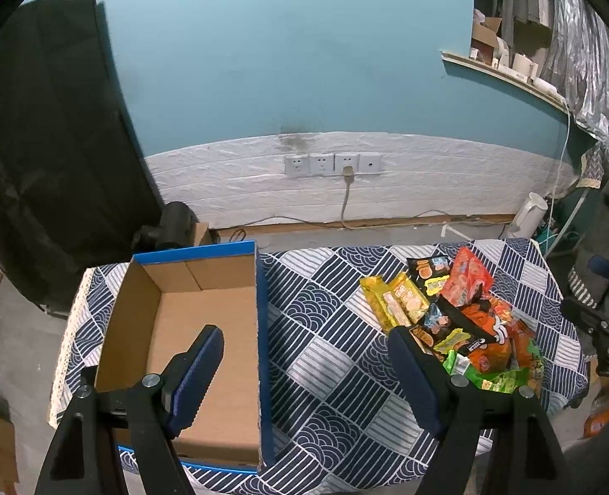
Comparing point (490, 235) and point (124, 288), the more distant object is point (490, 235).
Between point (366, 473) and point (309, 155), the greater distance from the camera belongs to point (309, 155).
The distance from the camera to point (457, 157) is 32.9 in.
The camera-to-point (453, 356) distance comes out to 11.7 in.
